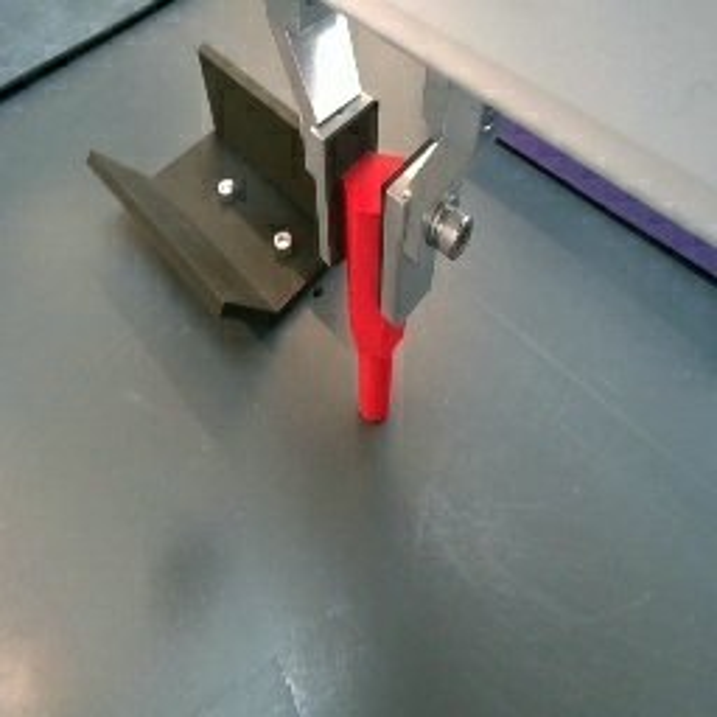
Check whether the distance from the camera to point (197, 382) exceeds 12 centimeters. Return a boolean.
True

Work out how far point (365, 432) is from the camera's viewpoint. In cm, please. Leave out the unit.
20.8

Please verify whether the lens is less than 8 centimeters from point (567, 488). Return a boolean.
False

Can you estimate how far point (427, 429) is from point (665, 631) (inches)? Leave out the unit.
4.3

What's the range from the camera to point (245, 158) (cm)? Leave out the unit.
28.0

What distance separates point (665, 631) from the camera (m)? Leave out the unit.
0.170

